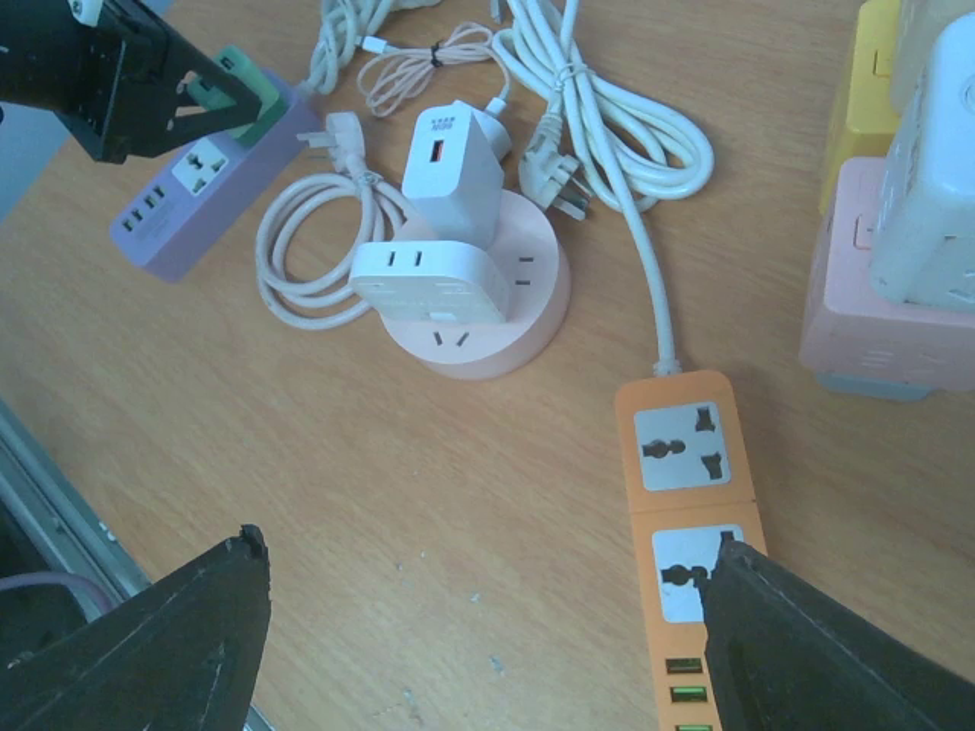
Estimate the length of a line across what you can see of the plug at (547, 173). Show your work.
True size ≈ 3.2 cm
Opposite edges: (520, 185), (578, 160)
Size in pixels = sqrt((578 - 520)^2 + (185 - 160)^2) = 63 px
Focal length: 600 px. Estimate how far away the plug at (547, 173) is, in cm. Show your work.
Depth = focal length * true size / size in pixels = 600 * 3.2 / 63 = 30.5 cm
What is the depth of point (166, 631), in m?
0.068
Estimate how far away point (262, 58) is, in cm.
46.8
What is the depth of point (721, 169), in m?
0.309
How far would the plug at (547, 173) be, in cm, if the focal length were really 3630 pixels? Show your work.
Depth = focal length * true size / size in pixels = 3630 * 3.2 / 63 = 184.4 cm
